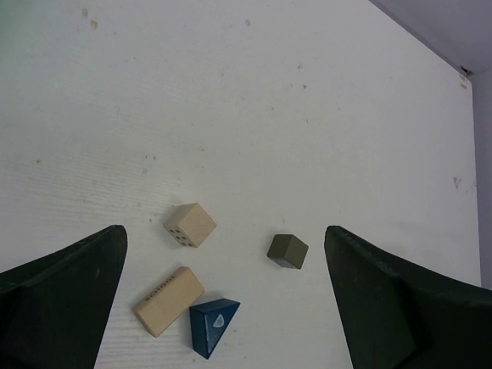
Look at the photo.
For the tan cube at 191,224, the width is 4.1 cm.
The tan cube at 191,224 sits 29.4 cm from the camera.
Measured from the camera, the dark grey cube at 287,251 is 35.6 cm away.
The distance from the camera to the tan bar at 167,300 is 29.0 cm.
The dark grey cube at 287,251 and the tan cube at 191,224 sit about 11.8 cm from each other.
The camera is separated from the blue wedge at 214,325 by 29.6 cm.
